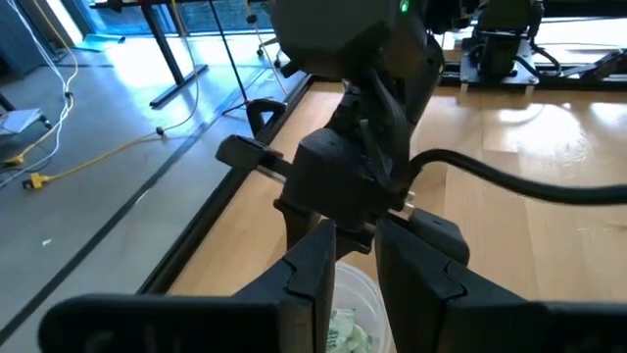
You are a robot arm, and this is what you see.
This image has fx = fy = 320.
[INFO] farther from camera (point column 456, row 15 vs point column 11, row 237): point column 11, row 237
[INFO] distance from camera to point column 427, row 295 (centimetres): 6
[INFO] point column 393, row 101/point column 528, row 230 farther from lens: point column 528, row 230
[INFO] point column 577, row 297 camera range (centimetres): 30
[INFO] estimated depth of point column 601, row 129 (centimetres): 47
